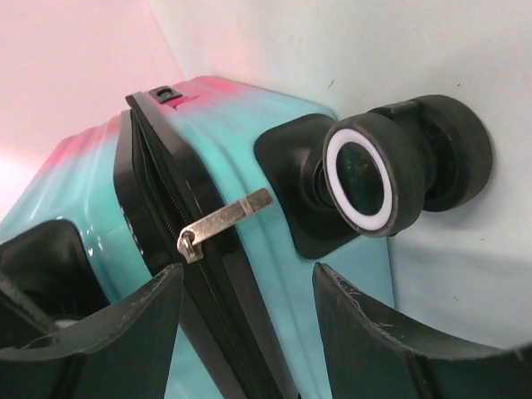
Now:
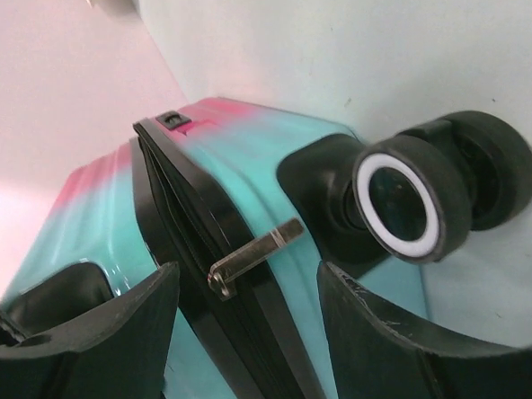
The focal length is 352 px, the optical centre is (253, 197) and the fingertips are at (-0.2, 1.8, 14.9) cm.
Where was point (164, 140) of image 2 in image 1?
[153, 112]
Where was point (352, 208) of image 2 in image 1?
[323, 184]
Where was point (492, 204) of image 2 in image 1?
[450, 185]
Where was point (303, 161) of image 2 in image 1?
[280, 137]
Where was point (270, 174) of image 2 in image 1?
[247, 148]
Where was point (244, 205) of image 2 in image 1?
[219, 175]
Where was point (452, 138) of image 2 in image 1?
[417, 120]
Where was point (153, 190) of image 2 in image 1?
[133, 158]
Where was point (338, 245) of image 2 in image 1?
[308, 221]
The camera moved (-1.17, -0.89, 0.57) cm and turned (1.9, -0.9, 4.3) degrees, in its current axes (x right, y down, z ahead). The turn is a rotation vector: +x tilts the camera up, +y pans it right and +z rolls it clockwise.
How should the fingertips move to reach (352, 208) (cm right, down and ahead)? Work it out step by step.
Same point in image 1: (323, 184)
Lens distortion: small
Without the rotation = (323, 184) rotated by (-1.9, 0.9, -4.3) degrees = (328, 190)
Parallax in x = 328 − 352 = -24 px
Pixels from centre = 328 − 253 = 75 px
Depth = (focal length × move right − pixels from centre × move ahead) / parallax = (352 × (-1.17) − 75 × 0.57) / (-24) = (-411.84 − 42.75) / (-24) = -454.59 / (-24) = 18.9 cm
Right of the camera = (x − centre x) × depth / focal length = (352 − 253) × 18.9 / 352 = 5.3 cm
Down from the camera = (y − centre y) × depth / focal length = (208 − 197) × 18.9 / 352 = 0.6 cm
Offset = (right, down, depth) − fingertips = (5.3, 0.6, 18.9) − (-0.2, 1.8, 14.9) = (5.5, -1.2, 4.0) cm
If I closed now, would that point be between the fingertips? no
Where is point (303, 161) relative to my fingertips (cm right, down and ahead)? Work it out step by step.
Same point in image 1: (280, 137)
Lens distortion: small
Without the rotation = (280, 137) rotated by (-1.9, 0.9, -4.3) degrees = (281, 147)
Parallax in x = 281 − 303 = -22 px
Pixels from centre = 281 − 253 = 28 px
Depth = (focal length × move right − pixels from centre × move ahead) / parallax = (352 × (-1.17) − 28 × 0.57) / (-22) = (-411.84 − 15.96) / (-22) = -427.8 / (-22) = 19.4 cm
Right of the camera = (x − centre x) × depth / focal length = (303 − 253) × 19.4 / 352 = 2.8 cm
Down from the camera = (y − centre y) × depth / focal length = (161 − 197) × 19.4 / 352 = -2.0 cm
Offset = (right, down, depth) − fingertips = (2.8, -2.0, 19.4) − (-0.2, 1.8, 14.9) = (3.0, -3.8, 4.5) cm
If I closed now, would that point be between the fingertips? no
